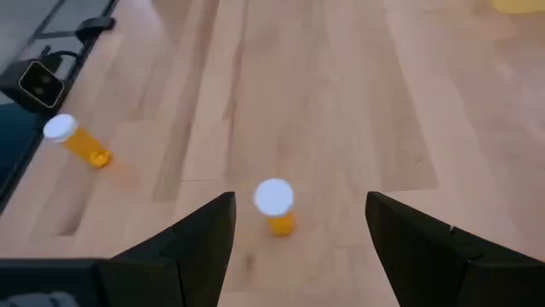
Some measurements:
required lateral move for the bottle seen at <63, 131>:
Left.
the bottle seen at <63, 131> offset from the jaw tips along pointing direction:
13 cm.
